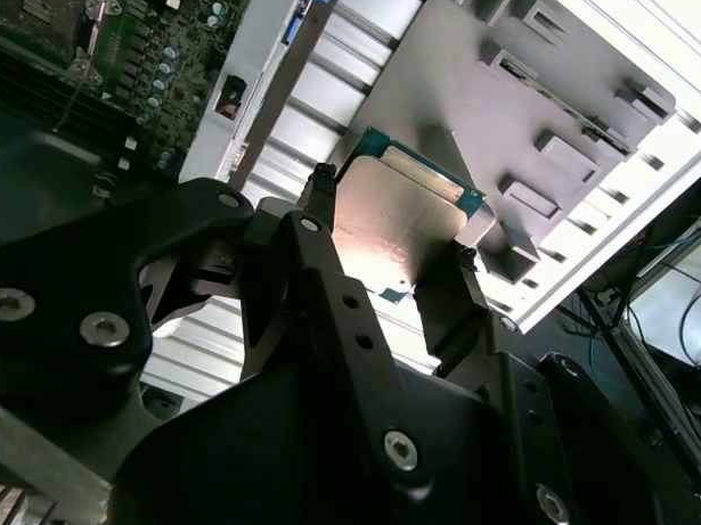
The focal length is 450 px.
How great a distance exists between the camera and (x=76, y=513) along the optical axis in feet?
0.20

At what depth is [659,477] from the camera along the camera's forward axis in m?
0.09

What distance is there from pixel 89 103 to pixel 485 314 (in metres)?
0.36

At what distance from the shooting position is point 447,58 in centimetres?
34.6

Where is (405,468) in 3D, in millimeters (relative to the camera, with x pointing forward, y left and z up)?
(61, -7, -28)

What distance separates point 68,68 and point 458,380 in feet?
1.22

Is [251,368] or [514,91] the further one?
[514,91]

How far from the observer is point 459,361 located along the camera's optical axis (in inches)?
4.77

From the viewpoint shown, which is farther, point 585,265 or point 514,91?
point 585,265

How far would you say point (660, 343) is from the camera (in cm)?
148.4

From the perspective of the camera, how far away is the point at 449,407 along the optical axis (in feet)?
0.28

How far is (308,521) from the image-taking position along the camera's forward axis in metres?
0.06

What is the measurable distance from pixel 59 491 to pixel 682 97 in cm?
46.3

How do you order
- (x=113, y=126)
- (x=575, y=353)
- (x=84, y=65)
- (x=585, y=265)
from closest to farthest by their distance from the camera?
1. (x=84, y=65)
2. (x=113, y=126)
3. (x=585, y=265)
4. (x=575, y=353)

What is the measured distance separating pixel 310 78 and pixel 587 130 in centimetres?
23.1

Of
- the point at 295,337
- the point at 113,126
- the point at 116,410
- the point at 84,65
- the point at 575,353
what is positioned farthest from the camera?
the point at 575,353

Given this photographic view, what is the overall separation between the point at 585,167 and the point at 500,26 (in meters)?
0.14

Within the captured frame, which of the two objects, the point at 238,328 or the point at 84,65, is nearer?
the point at 84,65

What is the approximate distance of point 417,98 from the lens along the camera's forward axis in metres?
0.36

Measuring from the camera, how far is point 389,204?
141mm

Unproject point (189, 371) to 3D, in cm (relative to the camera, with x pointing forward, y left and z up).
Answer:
(57.2, 20.3, -13.9)

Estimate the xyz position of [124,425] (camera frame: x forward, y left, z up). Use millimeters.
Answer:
(64, 32, -23)

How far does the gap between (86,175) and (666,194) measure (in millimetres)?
508
